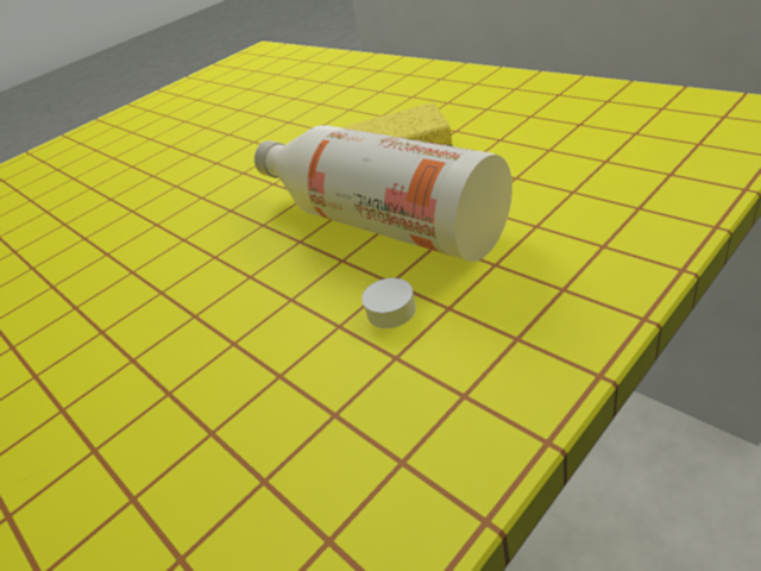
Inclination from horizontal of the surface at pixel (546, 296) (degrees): 0 degrees
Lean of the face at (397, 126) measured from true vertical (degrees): 90 degrees
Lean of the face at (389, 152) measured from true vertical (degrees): 77 degrees
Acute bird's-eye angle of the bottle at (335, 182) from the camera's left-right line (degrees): 39 degrees
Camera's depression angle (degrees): 38 degrees
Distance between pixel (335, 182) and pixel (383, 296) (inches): 3.8 inches
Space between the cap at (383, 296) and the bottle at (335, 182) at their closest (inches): 1.2 inches
